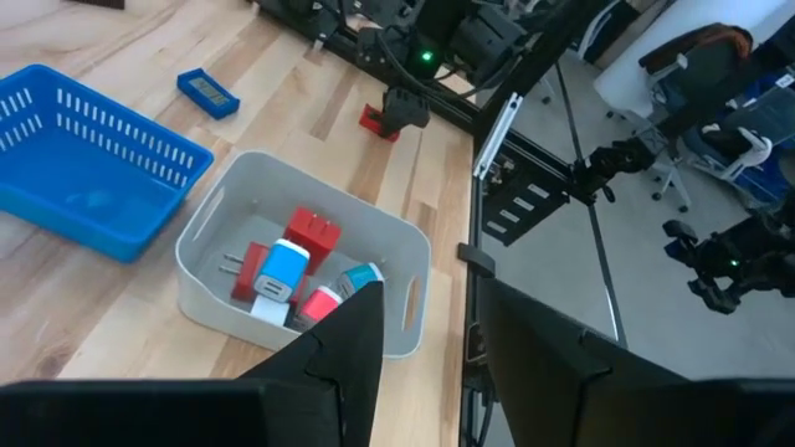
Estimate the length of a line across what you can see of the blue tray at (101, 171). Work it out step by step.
Physical span ≈ 11.7 cm
Edge pixels: (50, 230), (116, 102)
Span in pixels = √((116 - 50)² + (230 - 102)²) = 144 px
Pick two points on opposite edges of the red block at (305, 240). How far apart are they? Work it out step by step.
Physical span ≈ 4.3 cm
Edge pixels: (285, 230), (328, 253)
Span in pixels = √((328 - 285)² + (253 - 230)²) = 49 px
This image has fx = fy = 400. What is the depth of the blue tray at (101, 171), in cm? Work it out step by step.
Depth = focal length · physical span / span in pixels = 400 · 11.7 / 144 = 32.5 cm
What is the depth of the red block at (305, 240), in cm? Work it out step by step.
Depth = focal length · physical span / span in pixels = 400 · 4.3 / 49 = 35.1 cm
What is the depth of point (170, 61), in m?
0.479
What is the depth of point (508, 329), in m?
0.085
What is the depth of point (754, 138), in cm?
320.8
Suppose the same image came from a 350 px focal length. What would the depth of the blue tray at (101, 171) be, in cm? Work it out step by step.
Depth = focal length · physical span / span in pixels = 350 · 11.7 / 144 = 28.4 cm
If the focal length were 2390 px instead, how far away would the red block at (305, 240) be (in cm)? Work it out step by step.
Depth = focal length · physical span / span in pixels = 2390 · 4.3 / 49 = 209.7 cm
